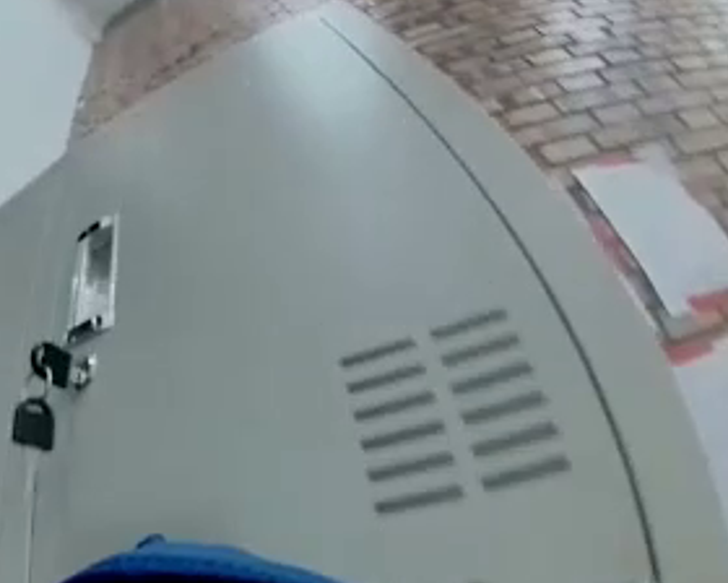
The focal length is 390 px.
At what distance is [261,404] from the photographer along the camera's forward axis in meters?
0.149

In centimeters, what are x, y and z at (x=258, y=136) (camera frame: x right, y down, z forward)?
(-6.2, -10.3, 25.5)

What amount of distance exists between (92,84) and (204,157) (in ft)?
7.242

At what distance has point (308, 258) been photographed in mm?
189

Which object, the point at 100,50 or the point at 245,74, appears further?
the point at 100,50

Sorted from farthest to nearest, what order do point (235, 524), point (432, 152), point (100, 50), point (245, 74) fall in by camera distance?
point (100, 50) → point (245, 74) → point (432, 152) → point (235, 524)

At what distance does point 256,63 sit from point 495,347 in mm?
294

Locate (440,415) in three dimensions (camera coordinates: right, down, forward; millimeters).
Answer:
(28, 41, 139)

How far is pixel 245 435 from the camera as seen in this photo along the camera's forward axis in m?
0.142

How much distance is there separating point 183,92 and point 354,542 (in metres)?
0.370

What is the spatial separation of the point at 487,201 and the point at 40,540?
26.9cm

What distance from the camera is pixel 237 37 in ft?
4.687

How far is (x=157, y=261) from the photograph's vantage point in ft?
0.691

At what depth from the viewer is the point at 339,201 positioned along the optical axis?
206 mm

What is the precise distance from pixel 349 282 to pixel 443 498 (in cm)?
9.5

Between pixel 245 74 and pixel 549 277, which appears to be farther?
pixel 245 74

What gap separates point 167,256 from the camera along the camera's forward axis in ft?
0.691

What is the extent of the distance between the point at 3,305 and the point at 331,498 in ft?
0.990

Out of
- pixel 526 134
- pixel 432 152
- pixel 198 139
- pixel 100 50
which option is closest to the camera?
pixel 432 152

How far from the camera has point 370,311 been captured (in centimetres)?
16.7

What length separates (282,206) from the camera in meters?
0.212

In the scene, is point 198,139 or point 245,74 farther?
point 245,74

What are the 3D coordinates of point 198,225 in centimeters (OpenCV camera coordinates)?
(-9.2, -4.2, 21.9)
